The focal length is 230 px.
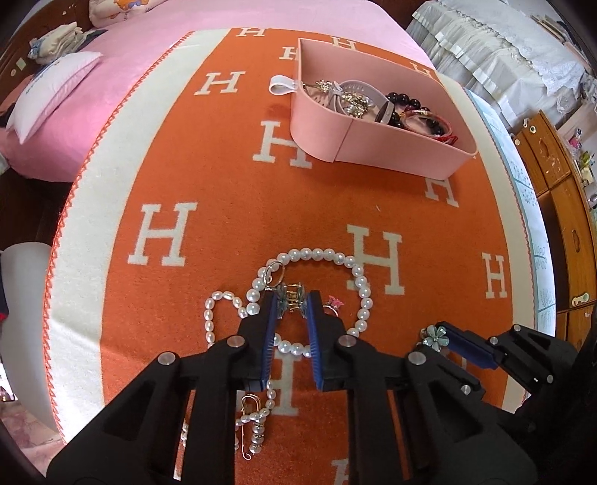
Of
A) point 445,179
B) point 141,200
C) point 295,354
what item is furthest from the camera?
point 445,179

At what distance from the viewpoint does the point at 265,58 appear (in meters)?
0.225

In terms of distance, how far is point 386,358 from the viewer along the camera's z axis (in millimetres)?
69

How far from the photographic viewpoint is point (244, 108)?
185mm

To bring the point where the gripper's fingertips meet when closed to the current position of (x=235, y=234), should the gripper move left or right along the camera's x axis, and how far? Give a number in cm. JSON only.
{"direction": "left", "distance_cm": 3.7}

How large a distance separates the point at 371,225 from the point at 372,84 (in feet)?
0.568

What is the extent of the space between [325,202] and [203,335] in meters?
0.120

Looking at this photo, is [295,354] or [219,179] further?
[219,179]

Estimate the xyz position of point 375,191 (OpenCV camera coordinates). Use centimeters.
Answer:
(6.5, -3.4, 17.0)

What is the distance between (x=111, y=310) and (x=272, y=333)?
0.387 feet

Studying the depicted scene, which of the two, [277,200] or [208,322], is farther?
[277,200]

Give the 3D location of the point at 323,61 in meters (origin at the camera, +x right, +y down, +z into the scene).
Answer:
(0.032, -0.183, 0.191)

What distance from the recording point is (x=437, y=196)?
0.591 feet

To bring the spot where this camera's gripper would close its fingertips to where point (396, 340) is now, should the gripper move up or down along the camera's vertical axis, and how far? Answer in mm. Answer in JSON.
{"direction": "down", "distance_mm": 37}

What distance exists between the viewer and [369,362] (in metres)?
0.065

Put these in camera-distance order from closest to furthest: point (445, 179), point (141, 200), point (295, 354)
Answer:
1. point (295, 354)
2. point (141, 200)
3. point (445, 179)

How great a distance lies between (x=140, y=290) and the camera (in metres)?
0.124

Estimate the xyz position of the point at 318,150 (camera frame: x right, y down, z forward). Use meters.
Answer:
(0.020, -0.064, 0.165)

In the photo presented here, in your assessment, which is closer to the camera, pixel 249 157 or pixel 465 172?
pixel 249 157

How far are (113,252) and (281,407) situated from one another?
0.154 m

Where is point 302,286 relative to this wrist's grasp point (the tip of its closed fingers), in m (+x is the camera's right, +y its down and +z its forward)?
(0.006, -0.004, 0.005)

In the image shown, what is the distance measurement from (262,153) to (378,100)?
0.132 meters

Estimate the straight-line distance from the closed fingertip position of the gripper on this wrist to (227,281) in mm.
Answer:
40

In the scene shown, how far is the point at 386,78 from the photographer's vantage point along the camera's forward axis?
20.0 cm

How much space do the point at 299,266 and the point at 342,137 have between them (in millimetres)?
92

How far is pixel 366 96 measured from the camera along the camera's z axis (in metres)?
0.196

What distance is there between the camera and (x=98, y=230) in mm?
131
